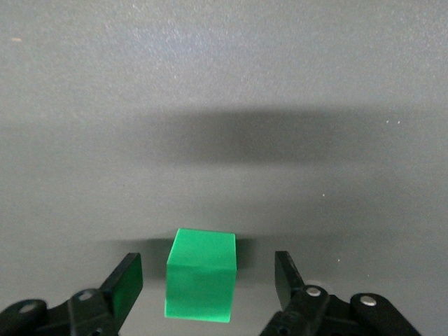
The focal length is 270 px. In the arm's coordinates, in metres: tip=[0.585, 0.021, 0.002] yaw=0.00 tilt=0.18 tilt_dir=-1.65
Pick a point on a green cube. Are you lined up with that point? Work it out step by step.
Green cube: at (201, 275)
Where the gripper would land: (208, 273)
Gap right in the image ≈ -0.001 m
Gap up in the image ≈ 0.019 m
Image right, in the arm's axes = (cos(yaw), sin(yaw)) = (cos(0.00), sin(0.00)) = (1.000, 0.000)
Image up, in the arm's axes = (-sin(yaw), cos(yaw)) = (0.000, 1.000)
Move = gap right × image right + gap up × image up = -0.001 × (1.000, 0.000) + 0.019 × (0.000, 1.000) = (-0.001, 0.019) m
Goal = tip + move = (0.585, 0.021) + (-0.001, 0.019) = (0.584, 0.040) m
Distance to move = √((-0.001)² + 0.019²) = 0.019 m
Lined up (within 0.02 m)? 0.019 < 0.02, so yes
